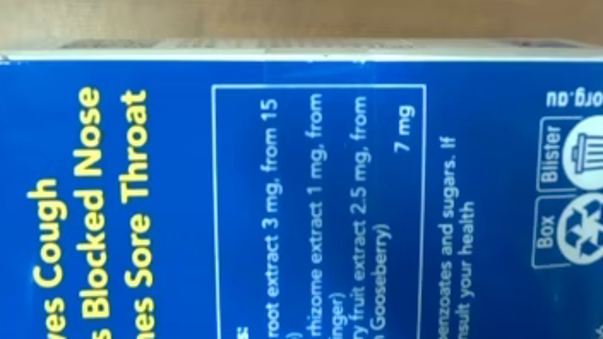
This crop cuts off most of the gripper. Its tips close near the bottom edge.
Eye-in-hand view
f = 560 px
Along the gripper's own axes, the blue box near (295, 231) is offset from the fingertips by zero centimetres left, three centimetres up and two centimetres back.
